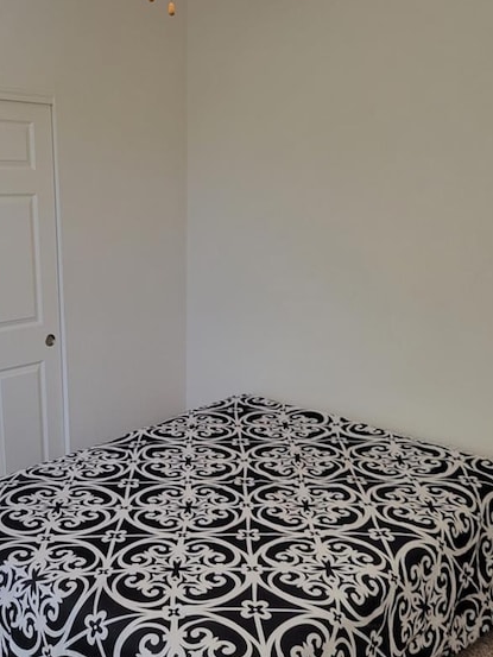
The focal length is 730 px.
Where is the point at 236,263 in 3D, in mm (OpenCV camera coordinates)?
(-49, -319, 3629)

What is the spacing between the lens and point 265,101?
3417 millimetres

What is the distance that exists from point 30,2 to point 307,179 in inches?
53.5

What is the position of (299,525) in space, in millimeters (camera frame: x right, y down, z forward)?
(165, 610, 2234)

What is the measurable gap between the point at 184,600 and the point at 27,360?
5.58ft

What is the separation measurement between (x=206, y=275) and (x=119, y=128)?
2.71 ft

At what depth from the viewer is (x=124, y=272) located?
11.6ft

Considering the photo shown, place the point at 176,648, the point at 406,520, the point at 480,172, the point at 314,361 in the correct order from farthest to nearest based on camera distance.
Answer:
the point at 314,361 → the point at 480,172 → the point at 406,520 → the point at 176,648

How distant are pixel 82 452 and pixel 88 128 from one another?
1.47 metres

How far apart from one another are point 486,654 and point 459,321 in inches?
49.3

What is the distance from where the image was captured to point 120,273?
11.6ft

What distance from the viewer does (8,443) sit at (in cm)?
318

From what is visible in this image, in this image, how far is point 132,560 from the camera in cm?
199

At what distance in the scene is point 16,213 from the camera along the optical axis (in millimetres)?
3077

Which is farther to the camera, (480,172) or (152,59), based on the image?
(152,59)

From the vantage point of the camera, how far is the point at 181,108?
367 centimetres

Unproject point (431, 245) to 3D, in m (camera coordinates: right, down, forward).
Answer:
(0.75, -0.33, 3.02)

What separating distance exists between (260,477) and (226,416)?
67cm

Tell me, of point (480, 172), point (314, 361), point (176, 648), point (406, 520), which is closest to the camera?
point (176, 648)

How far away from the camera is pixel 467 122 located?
2.88 m

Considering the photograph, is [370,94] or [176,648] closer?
[176,648]

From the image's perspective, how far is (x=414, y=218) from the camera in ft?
10.0

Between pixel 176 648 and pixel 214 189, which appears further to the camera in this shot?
pixel 214 189
